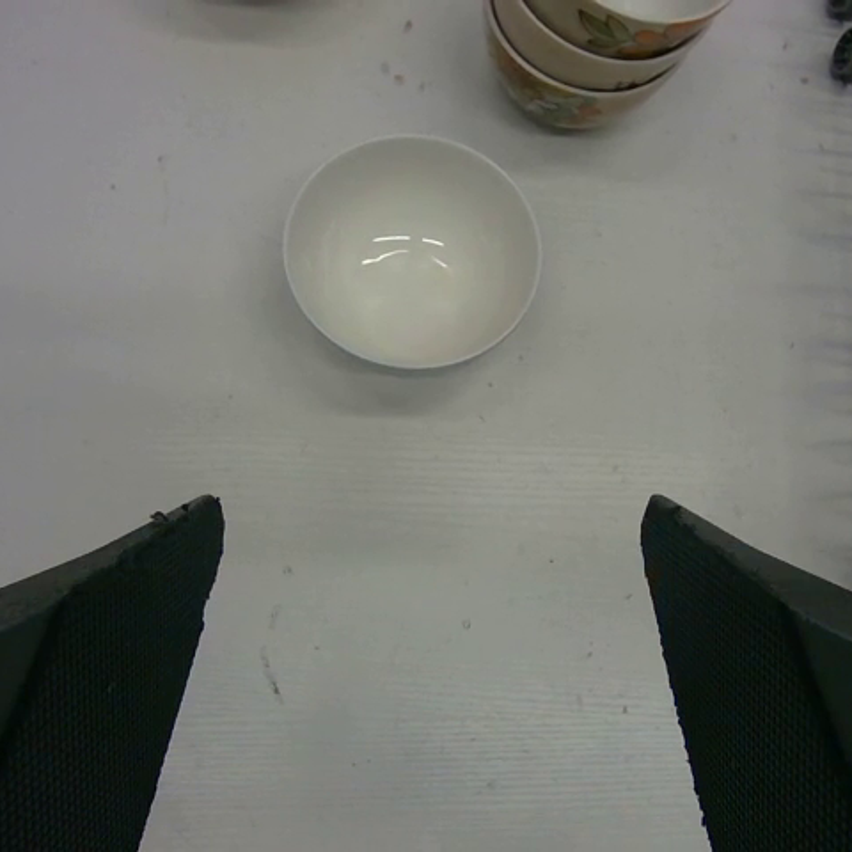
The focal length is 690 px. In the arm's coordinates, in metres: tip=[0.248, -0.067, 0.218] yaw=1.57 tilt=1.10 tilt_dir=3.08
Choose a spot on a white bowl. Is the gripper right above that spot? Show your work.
White bowl: pixel (412, 244)
Where the gripper would land: (392, 585)
Gap right in the picture ≈ 0.007 m
Gap up in the picture ≈ 0.184 m
Picture right, in the arm's axes = (cos(yaw), sin(yaw)) = (cos(1.57), sin(1.57)) = (0.001, 1.000)
Picture up, in the arm's axes = (-sin(yaw), cos(yaw)) = (-1.000, 0.001)
Move = gap right × picture right + gap up × picture up = 0.007 × (0.001, 1.000) + 0.184 × (-1.000, 0.001) = (-0.184, 0.007) m
New position = tip + move = (0.248, -0.067) + (-0.184, 0.007) = (0.064, -0.060) m
Distance to move = √((-0.184)² + 0.007²) = 0.184 m
Lined up (within 0.02 m)? 0.184 ≥ 0.02, so no
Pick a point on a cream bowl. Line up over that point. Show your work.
Cream bowl: pixel (540, 45)
Where the gripper would land: (392, 585)
Gap right in the picture ≈ 0.063 m
Gap up in the picture ≈ 0.251 m
Picture right, in the arm's axes = (cos(yaw), sin(yaw)) = (cos(1.57), sin(1.57)) = (0.001, 1.000)
Picture up, in the arm's axes = (-sin(yaw), cos(yaw)) = (-1.000, 0.001)
Move = gap right × picture right + gap up × picture up = 0.063 × (0.001, 1.000) + 0.251 × (-1.000, 0.001) = (-0.251, 0.063) m
New position = tip + move = (0.248, -0.067) + (-0.251, 0.063) = (-0.003, -0.004) m
Distance to move = √((-0.251)² + 0.063²) = 0.259 m
Lined up already (within 0.02 m)? 0.259 ≥ 0.02, so no
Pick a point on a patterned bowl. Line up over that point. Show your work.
Patterned bowl: pixel (551, 102)
Where the gripper would land: (392, 585)
Gap right in the picture ≈ 0.076 m
Gap up in the picture ≈ 0.249 m
Picture right, in the arm's axes = (cos(yaw), sin(yaw)) = (cos(1.57), sin(1.57)) = (0.001, 1.000)
Picture up, in the arm's axes = (-sin(yaw), cos(yaw)) = (-1.000, 0.001)
Move = gap right × picture right + gap up × picture up = 0.076 × (0.001, 1.000) + 0.249 × (-1.000, 0.001) = (-0.249, 0.076) m
New position = tip + move = (0.248, -0.067) + (-0.249, 0.076) = (-0.001, 0.009) m
Distance to move = √((-0.249)² + 0.076²) = 0.260 m
Lined up already (within 0.02 m)? 0.260 ≥ 0.02, so no
